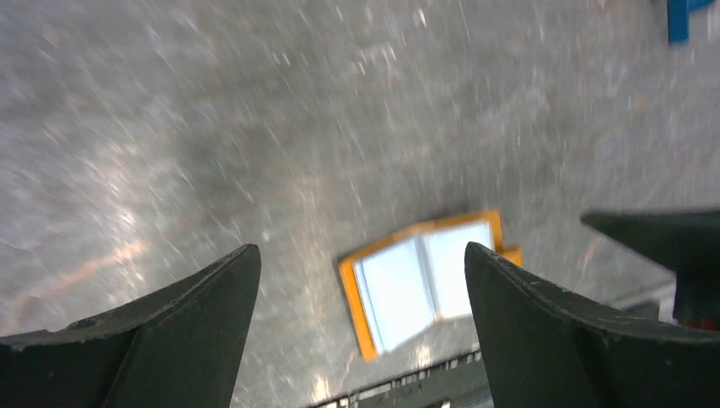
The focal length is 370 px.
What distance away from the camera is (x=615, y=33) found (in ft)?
1.366

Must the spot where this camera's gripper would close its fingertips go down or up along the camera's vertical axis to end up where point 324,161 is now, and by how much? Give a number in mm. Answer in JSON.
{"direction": "up", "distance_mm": 54}

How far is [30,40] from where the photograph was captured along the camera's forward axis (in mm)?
206

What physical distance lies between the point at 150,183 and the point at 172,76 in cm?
7.2

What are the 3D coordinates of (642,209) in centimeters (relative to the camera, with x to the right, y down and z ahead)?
(38.1, 0.6, 50.1)

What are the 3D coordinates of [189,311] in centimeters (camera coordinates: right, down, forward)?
(-4.2, 2.5, 8.7)

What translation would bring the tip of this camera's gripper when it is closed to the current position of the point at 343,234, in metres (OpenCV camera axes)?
(-0.017, 0.006, 0.161)

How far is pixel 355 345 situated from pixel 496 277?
0.827ft

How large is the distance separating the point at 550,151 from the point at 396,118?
19.9 centimetres

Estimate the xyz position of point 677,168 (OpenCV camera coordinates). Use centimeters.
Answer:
(44.6, -5.2, 52.1)

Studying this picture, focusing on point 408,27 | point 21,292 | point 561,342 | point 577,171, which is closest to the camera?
point 561,342

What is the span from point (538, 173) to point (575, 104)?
0.091m

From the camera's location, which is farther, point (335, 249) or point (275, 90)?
point (335, 249)

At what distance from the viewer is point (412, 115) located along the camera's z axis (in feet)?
1.049

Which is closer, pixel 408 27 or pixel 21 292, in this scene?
pixel 21 292

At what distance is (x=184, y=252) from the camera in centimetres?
25.9

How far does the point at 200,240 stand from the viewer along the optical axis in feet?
0.862

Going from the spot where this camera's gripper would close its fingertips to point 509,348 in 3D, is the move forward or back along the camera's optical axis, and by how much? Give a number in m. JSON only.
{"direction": "back", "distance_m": 0.049}

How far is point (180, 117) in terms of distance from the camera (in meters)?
0.244

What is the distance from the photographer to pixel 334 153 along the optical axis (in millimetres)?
294

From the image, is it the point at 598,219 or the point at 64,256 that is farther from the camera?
the point at 598,219

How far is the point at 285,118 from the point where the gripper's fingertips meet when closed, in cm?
16.1

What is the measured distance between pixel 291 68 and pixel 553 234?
0.342m

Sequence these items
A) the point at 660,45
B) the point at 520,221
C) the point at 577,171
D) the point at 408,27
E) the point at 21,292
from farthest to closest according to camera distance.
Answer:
the point at 660,45 → the point at 577,171 → the point at 520,221 → the point at 408,27 → the point at 21,292

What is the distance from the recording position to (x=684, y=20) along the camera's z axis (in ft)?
1.450

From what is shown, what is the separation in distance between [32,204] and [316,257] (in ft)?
0.609

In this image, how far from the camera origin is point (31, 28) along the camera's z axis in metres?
0.205
